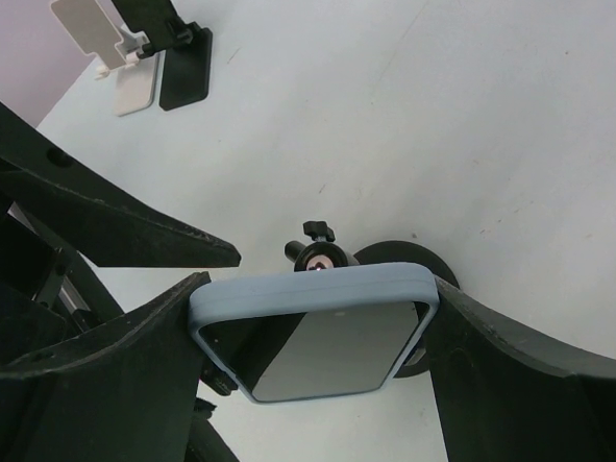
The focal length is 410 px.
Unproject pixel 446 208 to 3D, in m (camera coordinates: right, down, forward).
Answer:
(0.122, -0.020, 0.355)

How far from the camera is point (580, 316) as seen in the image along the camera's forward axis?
29.1 centimetres

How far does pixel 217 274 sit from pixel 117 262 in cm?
22.5

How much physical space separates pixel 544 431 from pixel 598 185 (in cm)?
32.5

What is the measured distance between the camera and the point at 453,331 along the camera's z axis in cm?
10.8

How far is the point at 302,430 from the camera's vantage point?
1.100 ft

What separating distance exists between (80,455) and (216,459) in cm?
32.9

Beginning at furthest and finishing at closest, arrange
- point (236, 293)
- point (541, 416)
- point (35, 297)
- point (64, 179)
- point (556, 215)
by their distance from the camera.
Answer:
point (556, 215) > point (35, 297) > point (64, 179) > point (236, 293) > point (541, 416)

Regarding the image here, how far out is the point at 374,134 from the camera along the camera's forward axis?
1.334 feet

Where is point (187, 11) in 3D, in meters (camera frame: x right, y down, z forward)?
(-0.174, -0.315, 0.590)

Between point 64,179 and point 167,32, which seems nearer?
point 64,179

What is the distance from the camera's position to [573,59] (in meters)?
0.358

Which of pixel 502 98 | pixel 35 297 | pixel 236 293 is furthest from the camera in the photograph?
pixel 502 98

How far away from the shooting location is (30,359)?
7.7 centimetres

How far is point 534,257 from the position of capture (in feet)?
1.036

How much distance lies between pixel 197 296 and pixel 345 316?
0.143ft

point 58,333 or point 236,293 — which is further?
point 58,333

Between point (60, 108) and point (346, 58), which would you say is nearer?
point (346, 58)

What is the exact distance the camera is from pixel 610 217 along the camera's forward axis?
305 millimetres

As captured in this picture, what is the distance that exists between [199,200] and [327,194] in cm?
15.2

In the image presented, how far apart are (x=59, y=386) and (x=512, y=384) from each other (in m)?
0.077

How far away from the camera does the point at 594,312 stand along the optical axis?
28.8 cm

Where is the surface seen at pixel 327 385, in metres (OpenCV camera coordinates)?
(0.009, 0.074, 0.193)
